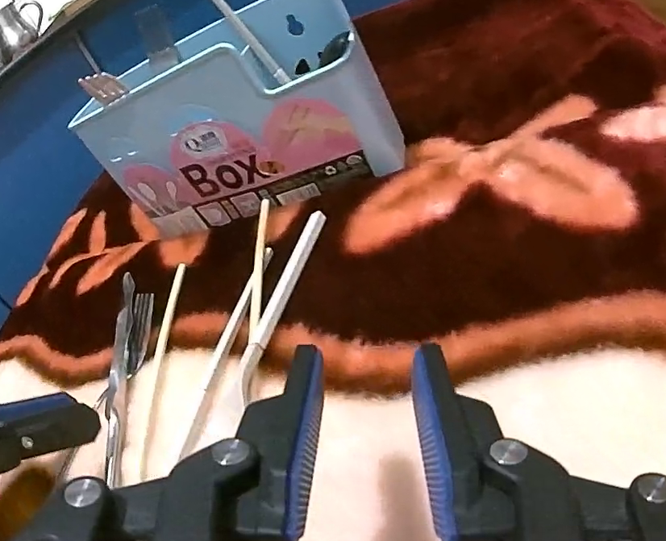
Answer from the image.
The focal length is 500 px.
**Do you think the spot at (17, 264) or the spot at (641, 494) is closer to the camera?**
The spot at (641, 494)

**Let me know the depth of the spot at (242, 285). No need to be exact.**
26 centimeters

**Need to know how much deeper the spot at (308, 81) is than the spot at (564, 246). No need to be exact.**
6 centimeters

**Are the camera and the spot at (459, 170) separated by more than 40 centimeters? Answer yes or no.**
No

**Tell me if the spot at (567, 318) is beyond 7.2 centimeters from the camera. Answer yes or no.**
Yes

